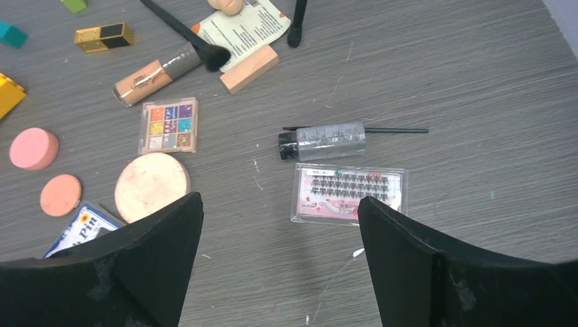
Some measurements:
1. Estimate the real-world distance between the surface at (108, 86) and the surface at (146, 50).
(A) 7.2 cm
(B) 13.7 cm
A
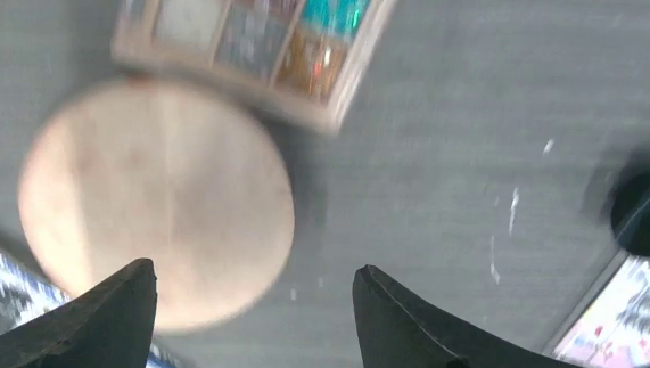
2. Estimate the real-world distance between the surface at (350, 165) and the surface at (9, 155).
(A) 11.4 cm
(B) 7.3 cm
A
